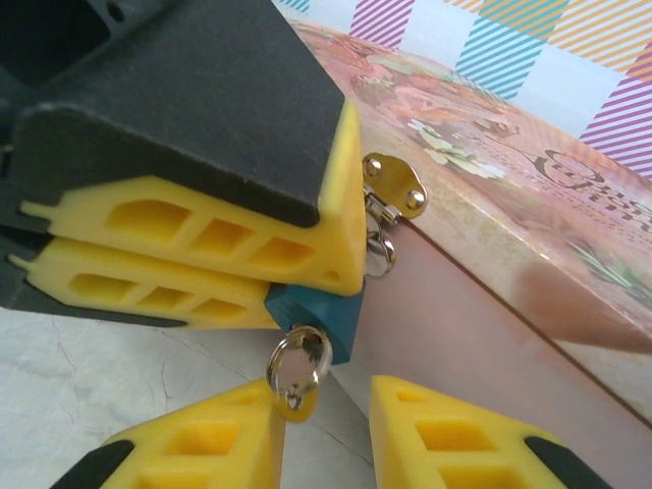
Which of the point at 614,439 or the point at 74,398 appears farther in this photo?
the point at 74,398

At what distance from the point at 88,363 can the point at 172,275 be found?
120 millimetres

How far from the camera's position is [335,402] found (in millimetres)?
172

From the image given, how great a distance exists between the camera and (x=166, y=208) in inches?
2.37

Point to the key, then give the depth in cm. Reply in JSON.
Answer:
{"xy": [296, 379], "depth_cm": 7.9}

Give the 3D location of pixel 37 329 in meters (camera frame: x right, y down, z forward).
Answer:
(-0.120, 0.035, 0.167)

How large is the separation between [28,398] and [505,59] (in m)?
0.54

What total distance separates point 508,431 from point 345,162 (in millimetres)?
52

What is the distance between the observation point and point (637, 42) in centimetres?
39.6

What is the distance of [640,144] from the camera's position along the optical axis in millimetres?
424

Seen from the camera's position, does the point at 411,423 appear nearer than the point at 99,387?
Yes

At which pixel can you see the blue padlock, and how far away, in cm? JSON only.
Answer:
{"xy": [311, 315], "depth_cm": 8.3}

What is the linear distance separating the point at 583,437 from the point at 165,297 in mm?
100

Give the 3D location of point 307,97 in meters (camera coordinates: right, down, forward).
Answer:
(-0.003, -0.027, 0.072)

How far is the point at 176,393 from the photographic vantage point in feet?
0.53

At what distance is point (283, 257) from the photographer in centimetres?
7.2

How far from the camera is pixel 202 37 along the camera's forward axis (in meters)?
0.06

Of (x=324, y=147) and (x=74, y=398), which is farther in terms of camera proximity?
(x=74, y=398)

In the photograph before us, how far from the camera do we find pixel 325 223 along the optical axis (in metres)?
0.06
